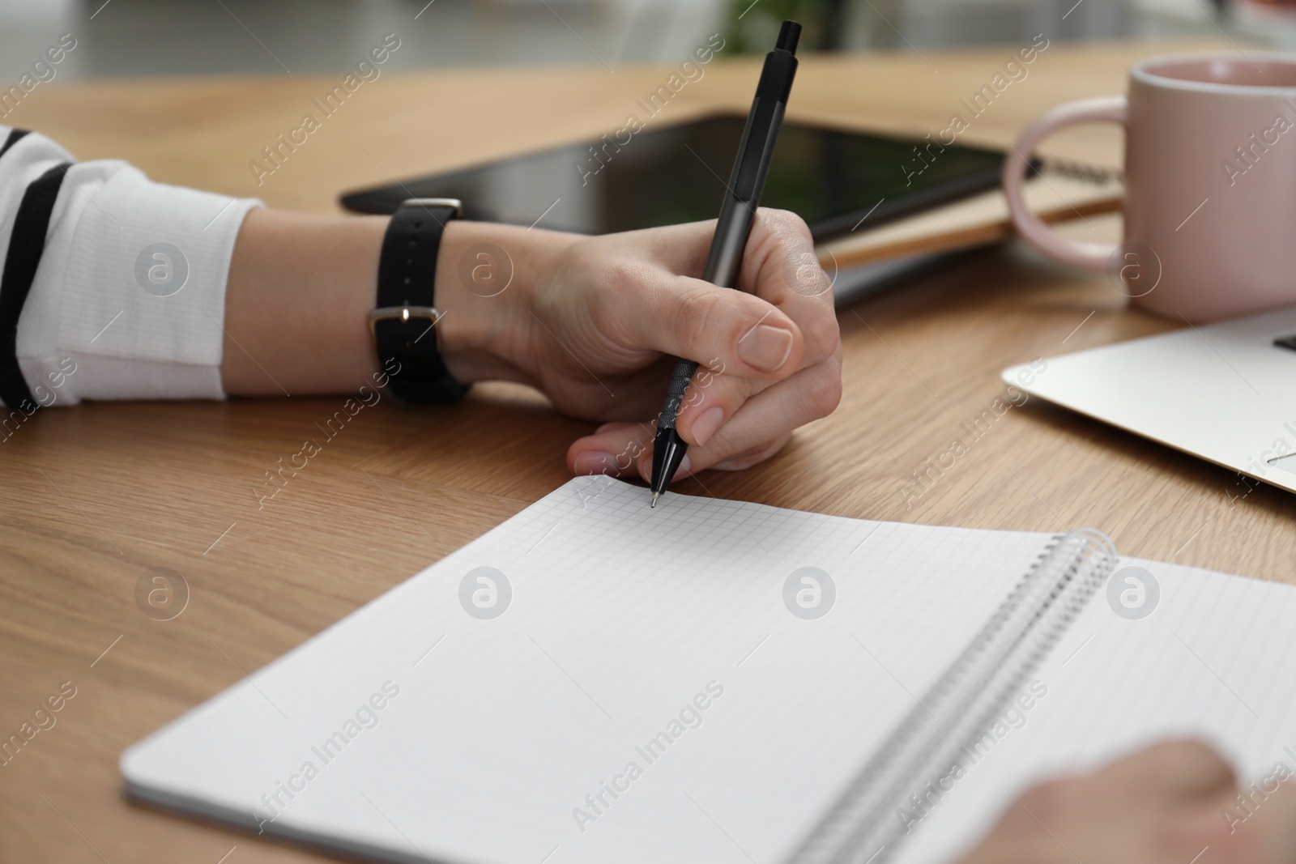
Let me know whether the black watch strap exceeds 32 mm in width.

no

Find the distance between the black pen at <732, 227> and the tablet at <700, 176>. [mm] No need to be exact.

156

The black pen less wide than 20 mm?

yes

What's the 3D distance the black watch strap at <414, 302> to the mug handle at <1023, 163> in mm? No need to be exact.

219

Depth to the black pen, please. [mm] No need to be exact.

470

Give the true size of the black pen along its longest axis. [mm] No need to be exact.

139

